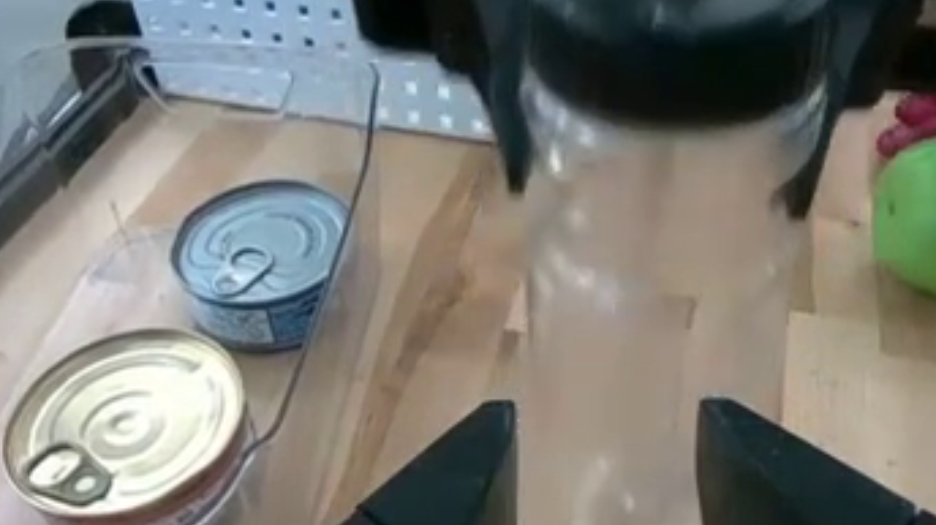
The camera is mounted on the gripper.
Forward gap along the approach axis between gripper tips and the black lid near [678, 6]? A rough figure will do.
8 cm
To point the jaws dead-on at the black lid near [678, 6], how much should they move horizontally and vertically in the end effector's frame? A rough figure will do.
right 2 cm, up 5 cm
